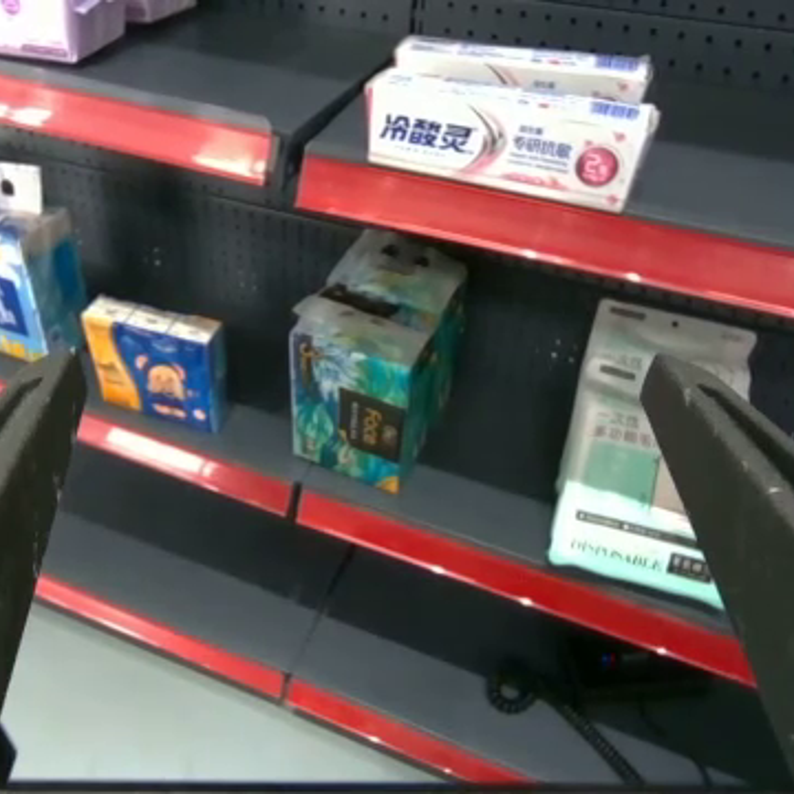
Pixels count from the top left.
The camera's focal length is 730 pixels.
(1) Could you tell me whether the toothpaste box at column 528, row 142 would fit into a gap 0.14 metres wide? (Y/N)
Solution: Y.
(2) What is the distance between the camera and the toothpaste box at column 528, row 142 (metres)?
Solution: 0.49 metres.
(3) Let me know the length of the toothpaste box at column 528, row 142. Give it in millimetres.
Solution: 184 millimetres.
